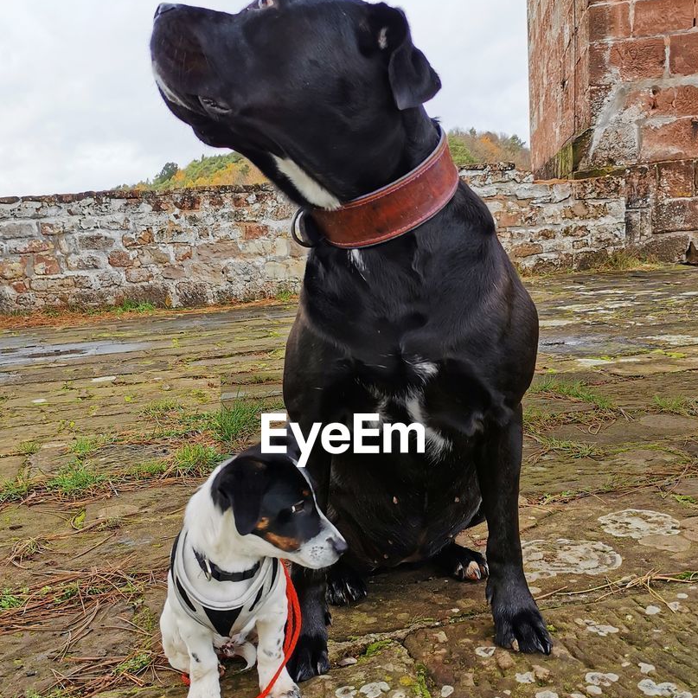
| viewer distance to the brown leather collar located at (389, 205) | 107.6 cm. |
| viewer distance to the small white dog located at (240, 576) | 98.6 cm. |
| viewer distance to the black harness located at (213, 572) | 97.4 cm. |
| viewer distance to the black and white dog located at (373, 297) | 109.5 cm. |
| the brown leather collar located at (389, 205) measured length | 18.9 cm. |
